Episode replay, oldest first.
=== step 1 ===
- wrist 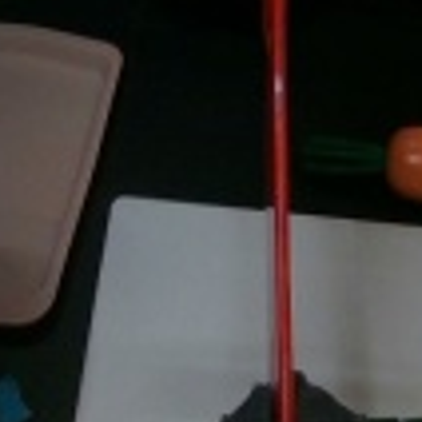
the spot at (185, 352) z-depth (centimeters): 30
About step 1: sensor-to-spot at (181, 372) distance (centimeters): 29
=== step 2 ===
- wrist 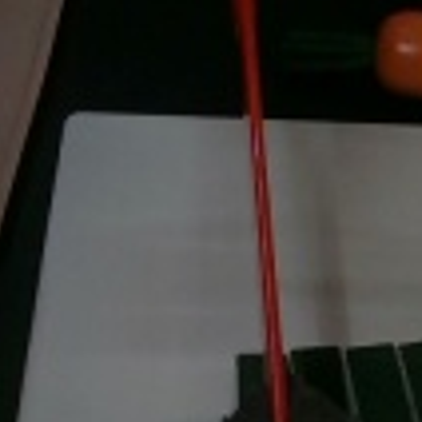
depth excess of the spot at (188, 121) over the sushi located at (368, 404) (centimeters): 12
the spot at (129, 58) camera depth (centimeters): 34
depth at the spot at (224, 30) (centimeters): 36
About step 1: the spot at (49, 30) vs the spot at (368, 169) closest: spot at (368, 169)
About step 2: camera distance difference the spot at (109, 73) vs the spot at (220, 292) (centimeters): 7
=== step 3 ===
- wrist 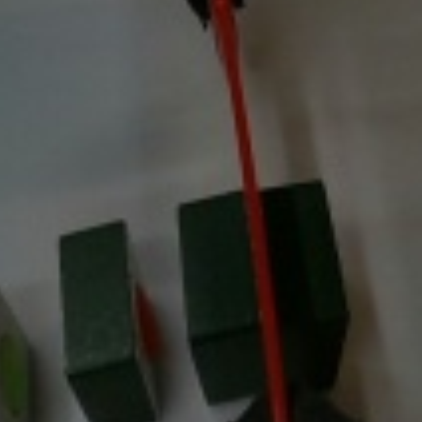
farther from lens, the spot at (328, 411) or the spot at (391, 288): spot at (391, 288)
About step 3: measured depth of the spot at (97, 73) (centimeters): 24
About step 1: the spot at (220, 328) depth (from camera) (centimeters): 31
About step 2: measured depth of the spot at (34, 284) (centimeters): 27
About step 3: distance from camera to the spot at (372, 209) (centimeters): 20
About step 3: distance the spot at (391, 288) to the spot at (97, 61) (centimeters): 13
